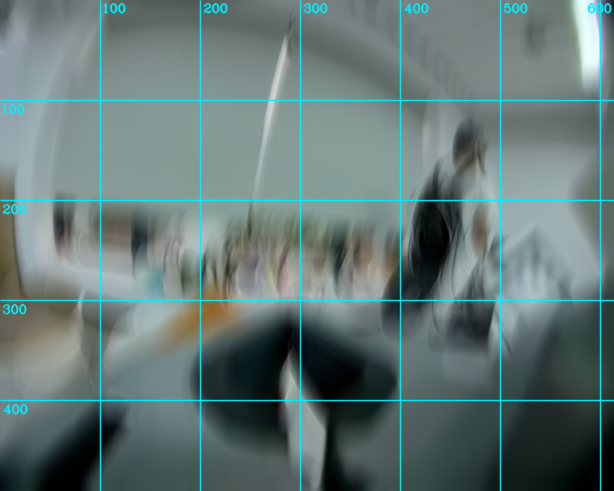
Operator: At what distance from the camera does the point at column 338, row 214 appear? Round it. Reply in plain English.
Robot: Approximately 56 inches.
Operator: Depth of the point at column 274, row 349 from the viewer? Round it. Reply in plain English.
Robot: Close to 4 inches.
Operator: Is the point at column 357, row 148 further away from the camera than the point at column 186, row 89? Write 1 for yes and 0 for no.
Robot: 1
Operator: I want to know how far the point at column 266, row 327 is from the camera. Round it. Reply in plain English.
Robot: Its depth is about 4 inches.
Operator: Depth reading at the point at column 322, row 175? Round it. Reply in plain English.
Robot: Estimated at 50 inches.
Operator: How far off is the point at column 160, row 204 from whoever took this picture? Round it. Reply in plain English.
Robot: The depth is 34 inches.
